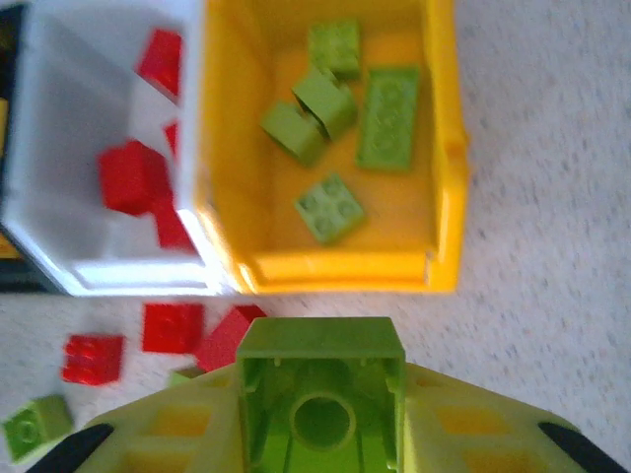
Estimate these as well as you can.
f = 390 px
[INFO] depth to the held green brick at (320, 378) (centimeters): 8.0
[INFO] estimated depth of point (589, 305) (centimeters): 20.2
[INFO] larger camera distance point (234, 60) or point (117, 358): point (117, 358)
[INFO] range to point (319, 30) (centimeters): 24.1
